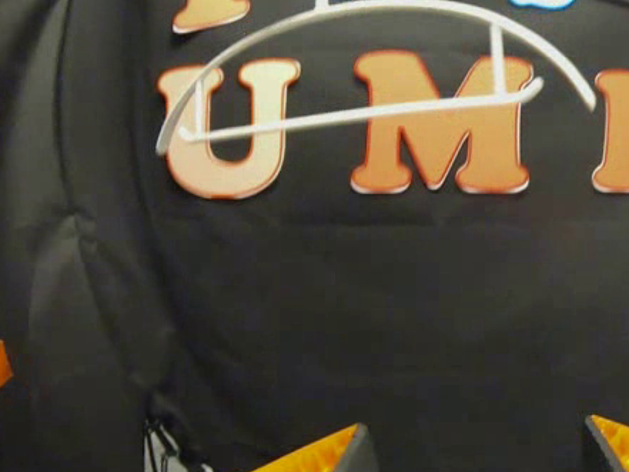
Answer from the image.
Query: Ranking the surface at (565, 255) and the surface at (240, 454) by distance from the camera, which comes out farther?
1: the surface at (240, 454) 2: the surface at (565, 255)
Result: 1
Query: Give me the depth of the surface at (190, 301).
1: 1.988m 2: 3.691m 3: 1.071m
Result: 3
Query: Range to the surface at (170, 251)?
1: 0.706m 2: 1.543m 3: 1.044m
Result: 3
Query: Length of the straight line joining the surface at (170, 251) and the surface at (240, 454)?
1: 2.147m 2: 0.668m 3: 1.197m
Result: 2
Query: What distance separates the surface at (537, 468) from the camera?
1: 0.986m 2: 2.914m 3: 1.695m 4: 5.009m
Result: 1
Query: How far away from the viewer does the surface at (194, 344) sit?
1: 1.106m 2: 1.795m
Result: 1
Query: How far from the camera would you say the surface at (425, 254) is?
1: 0.942m 2: 0.516m
Result: 1
